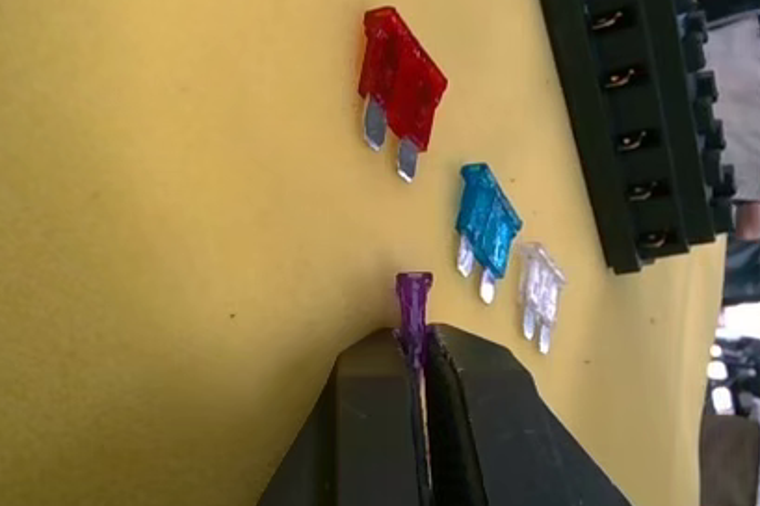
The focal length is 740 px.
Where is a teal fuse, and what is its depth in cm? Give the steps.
Location: (487, 226)
Endpoints: (481, 298), (493, 175)
Span in pixels = √((493 − 481)² + (298 − 175)²) = 124 px
Physical span ≈ 2.2 cm
Depth = focal length × physical span ÷ span in pixels = 740 × 2.2 ÷ 124 = 13.1 cm
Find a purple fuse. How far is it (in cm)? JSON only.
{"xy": [413, 285], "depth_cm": 9.8}
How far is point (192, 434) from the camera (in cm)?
7.2
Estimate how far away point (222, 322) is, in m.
0.077
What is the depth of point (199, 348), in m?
0.074
